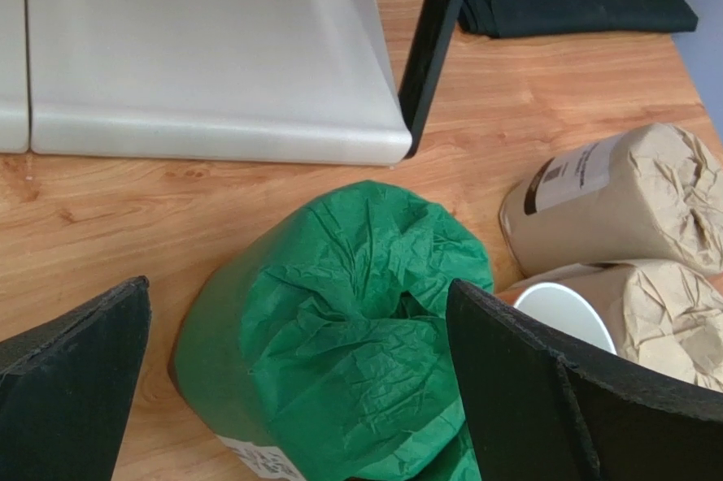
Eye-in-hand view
State the distance between the gripper fingertips and the green-wrapped paper towel roll at (315, 376).
Answer: 0.036 meters.
